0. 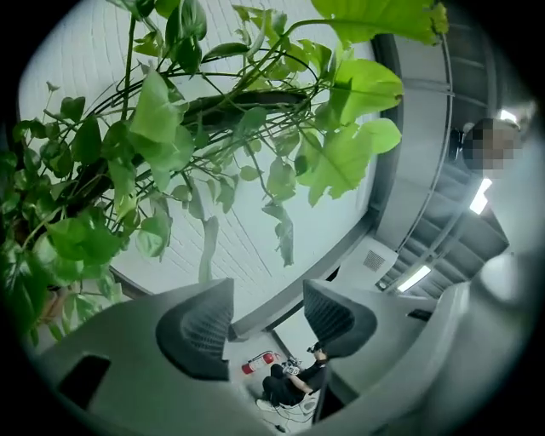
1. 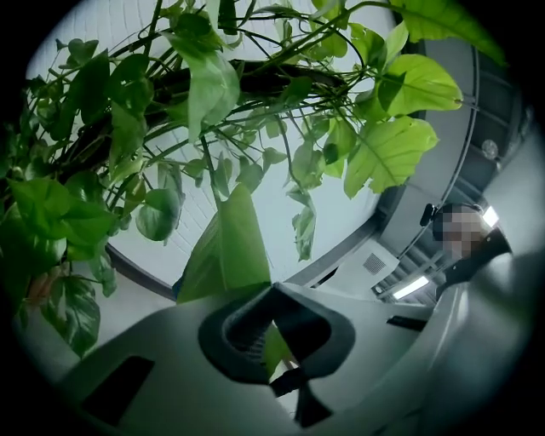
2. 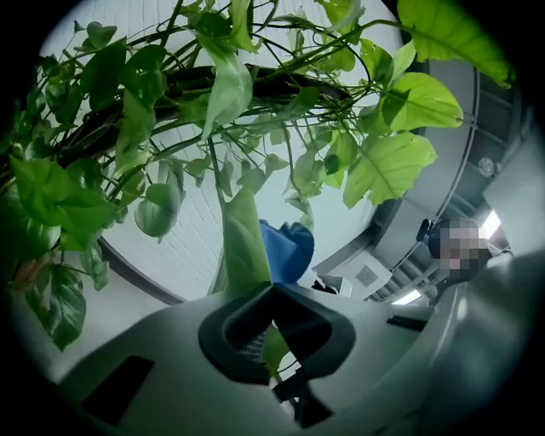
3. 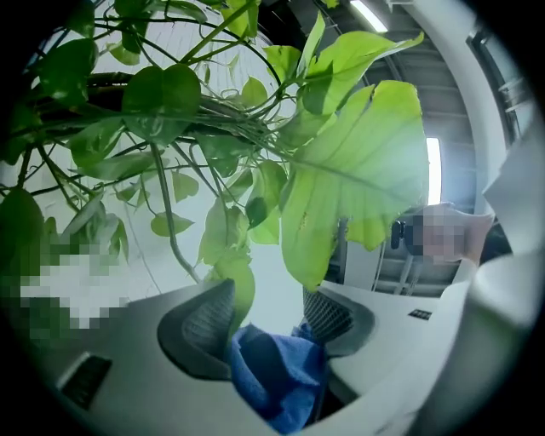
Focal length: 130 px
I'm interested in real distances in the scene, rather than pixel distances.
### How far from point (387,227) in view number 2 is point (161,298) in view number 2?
356.0 centimeters

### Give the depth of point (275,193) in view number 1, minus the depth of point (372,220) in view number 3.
73.0 centimeters

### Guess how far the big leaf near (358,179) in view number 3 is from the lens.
9.6 centimeters

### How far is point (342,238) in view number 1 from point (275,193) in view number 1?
178.1 centimeters

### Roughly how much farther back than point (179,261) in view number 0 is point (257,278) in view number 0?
54.7 centimeters

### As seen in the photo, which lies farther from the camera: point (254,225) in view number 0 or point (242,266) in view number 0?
Point (242,266) in view number 0

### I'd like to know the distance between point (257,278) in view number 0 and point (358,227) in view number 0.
208.6 centimeters

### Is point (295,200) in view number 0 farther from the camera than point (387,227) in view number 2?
No

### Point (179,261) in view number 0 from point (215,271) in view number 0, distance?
29.3 centimeters

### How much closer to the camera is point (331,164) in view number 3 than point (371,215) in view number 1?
215.2 centimeters

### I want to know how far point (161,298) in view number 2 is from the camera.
89.9 centimeters

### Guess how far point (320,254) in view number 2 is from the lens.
177.1 centimeters

